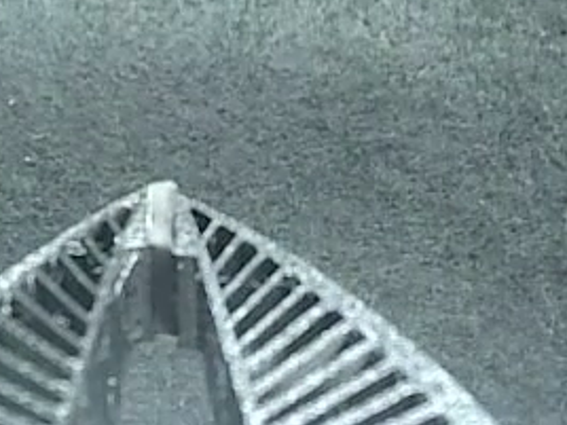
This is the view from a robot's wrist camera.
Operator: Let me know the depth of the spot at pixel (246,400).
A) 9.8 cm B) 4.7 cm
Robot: A
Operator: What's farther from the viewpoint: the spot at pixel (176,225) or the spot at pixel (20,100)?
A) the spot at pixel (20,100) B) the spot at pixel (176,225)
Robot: A
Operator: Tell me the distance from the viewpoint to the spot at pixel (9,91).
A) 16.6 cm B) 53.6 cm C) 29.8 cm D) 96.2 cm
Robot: A
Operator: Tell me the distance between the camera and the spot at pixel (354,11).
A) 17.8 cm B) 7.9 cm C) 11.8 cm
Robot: A
